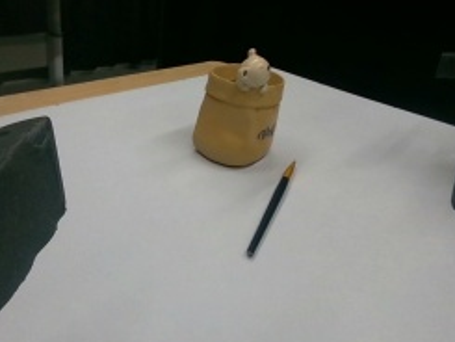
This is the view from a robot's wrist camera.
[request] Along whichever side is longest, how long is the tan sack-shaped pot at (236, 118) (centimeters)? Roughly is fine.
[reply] I'd guess 11 centimeters.
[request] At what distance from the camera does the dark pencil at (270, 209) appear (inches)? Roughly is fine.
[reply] Its depth is about 12 inches.
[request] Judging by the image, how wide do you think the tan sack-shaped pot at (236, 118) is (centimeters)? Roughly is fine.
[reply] 7 centimeters, roughly.
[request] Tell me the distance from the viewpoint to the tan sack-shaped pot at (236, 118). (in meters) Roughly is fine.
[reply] Somewhere near 0.36 meters.
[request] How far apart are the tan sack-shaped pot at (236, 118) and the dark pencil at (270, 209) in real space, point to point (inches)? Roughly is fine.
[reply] Just about 3 inches.
